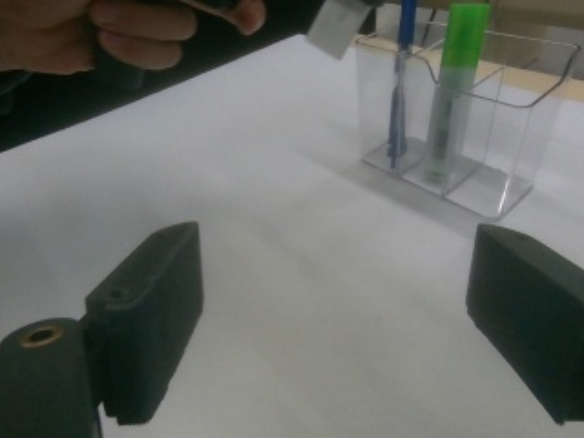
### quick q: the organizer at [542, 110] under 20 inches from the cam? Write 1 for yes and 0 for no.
1

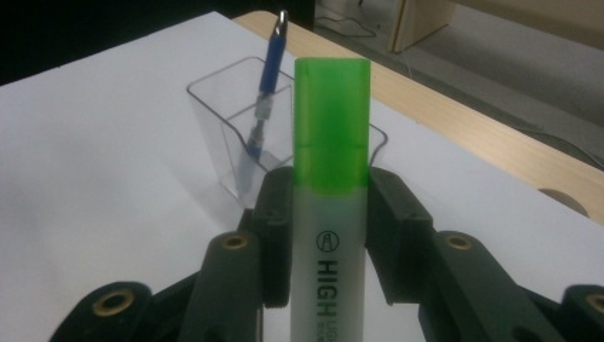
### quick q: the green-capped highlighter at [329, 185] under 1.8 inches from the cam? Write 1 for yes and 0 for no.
0

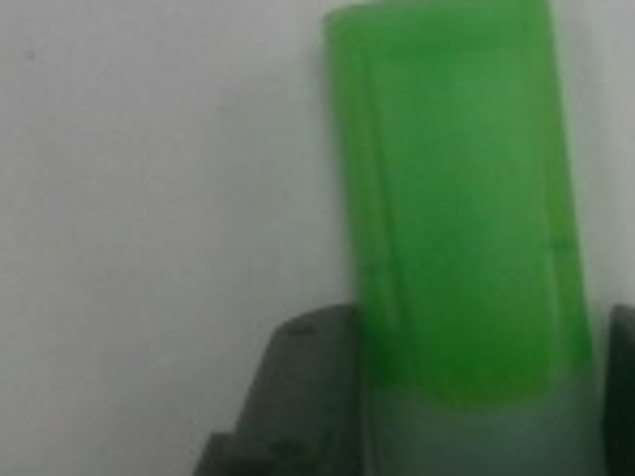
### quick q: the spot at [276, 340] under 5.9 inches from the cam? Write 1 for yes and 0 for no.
1

